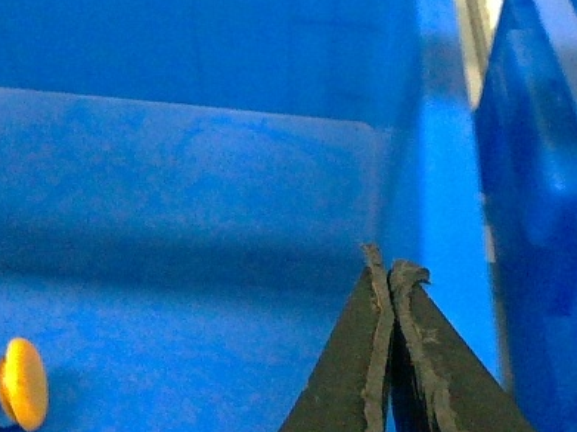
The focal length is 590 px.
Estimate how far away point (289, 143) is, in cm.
40.4
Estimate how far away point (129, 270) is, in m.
0.330
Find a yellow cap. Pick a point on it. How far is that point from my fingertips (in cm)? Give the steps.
Where the fingertips would meet: at (381, 284), depth ≈ 10.1 cm
Yellow cap: at (21, 376), depth ≈ 24.3 cm
Ahead = object depth - fingertip depth = 24.3 - 10.1 = 14.2 cm
Right of the fingertips ≈ -13.6 cm
Down from the fingertips ≈ 7.0 cm
Distance = √(ahead² + right² + down²) = √(14.2² + (-13.6)² + 7.0²) = 20.9 cm
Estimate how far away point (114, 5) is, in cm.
37.9
